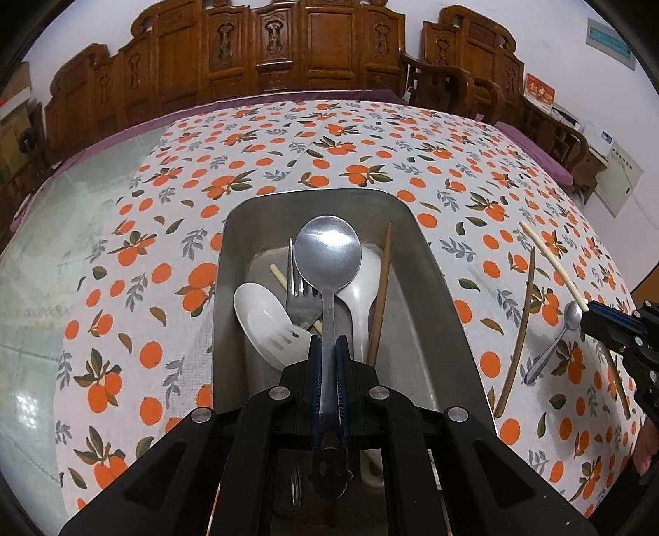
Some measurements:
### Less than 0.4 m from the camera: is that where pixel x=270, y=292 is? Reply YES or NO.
YES

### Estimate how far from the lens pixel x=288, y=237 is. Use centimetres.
The depth is 19.5 cm.

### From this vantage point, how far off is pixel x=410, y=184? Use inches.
About 10.8 in.

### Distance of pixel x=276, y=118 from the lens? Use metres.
0.386 m.

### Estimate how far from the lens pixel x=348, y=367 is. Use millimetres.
It's about 94 mm away.

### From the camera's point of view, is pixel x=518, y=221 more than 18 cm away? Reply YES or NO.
YES

